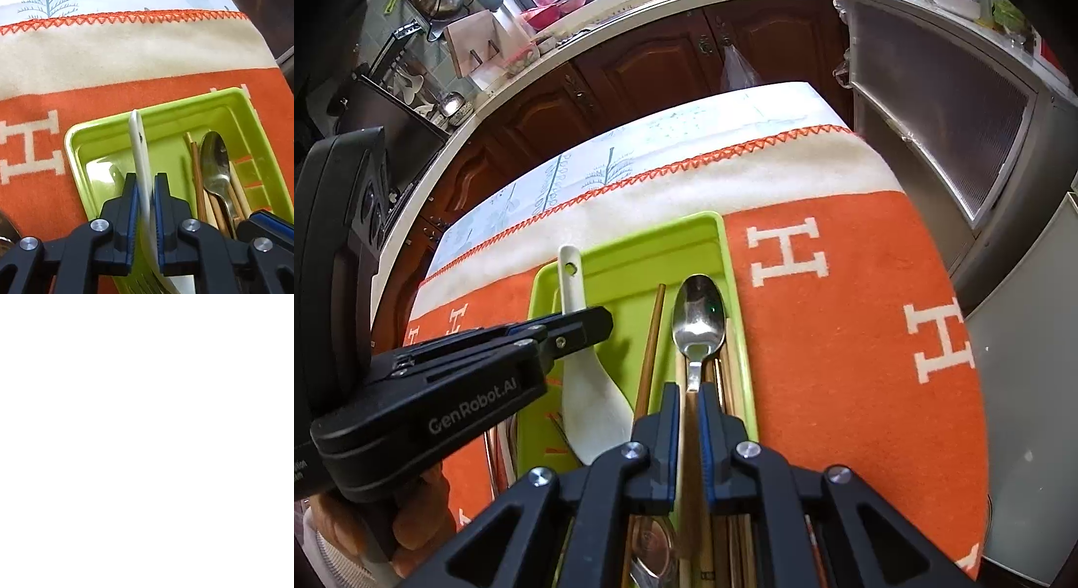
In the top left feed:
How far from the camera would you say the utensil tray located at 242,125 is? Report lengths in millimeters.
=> 152
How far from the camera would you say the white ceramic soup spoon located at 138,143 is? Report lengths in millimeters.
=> 104
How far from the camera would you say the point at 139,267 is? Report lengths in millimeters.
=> 139
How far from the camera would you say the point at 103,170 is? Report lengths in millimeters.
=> 151
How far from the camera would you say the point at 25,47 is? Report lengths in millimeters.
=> 157
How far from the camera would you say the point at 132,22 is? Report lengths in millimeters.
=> 192
